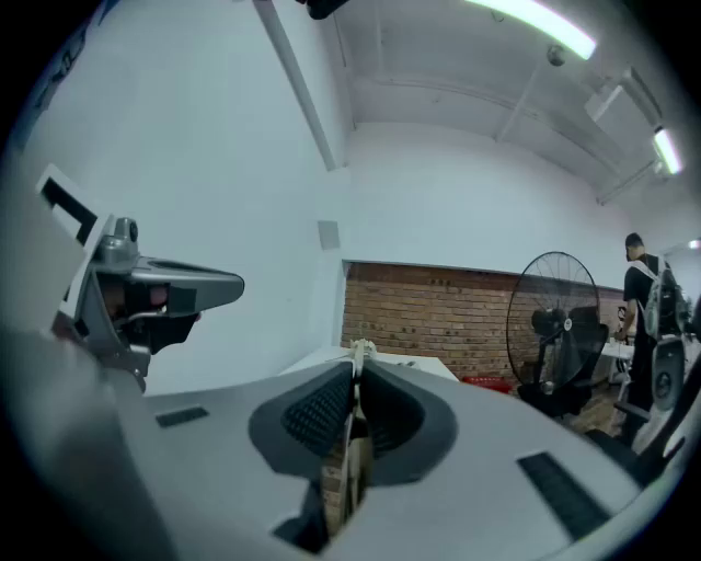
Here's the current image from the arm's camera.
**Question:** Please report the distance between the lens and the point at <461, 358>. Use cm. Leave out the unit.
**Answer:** 116.2

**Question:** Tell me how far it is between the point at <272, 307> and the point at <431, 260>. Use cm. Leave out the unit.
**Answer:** 111.5

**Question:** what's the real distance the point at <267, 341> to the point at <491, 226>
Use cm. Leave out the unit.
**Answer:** 180.3

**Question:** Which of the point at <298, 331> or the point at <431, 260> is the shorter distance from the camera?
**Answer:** point at <298, 331>

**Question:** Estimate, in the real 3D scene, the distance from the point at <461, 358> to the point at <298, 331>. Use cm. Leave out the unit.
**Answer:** 129.9

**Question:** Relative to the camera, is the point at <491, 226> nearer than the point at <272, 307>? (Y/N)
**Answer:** N

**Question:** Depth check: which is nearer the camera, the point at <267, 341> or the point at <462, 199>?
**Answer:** point at <267, 341>

